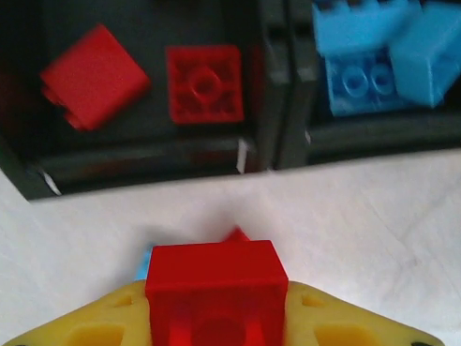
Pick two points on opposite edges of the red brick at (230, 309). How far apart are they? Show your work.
Actual size ≈ 2.8 cm
Opposite edges: (150, 309), (284, 309)
Apparent size = 284 − 150 = 134 px
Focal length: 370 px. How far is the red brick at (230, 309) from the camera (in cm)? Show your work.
Depth = focal length × actual size / apparent size = 370 × 2.8 / 134 = 7.7 cm
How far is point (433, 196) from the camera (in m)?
0.228
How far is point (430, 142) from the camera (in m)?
0.189
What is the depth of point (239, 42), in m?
0.174
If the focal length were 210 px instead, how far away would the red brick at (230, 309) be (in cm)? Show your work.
Depth = focal length × actual size / apparent size = 210 × 2.8 / 134 = 4.4 cm
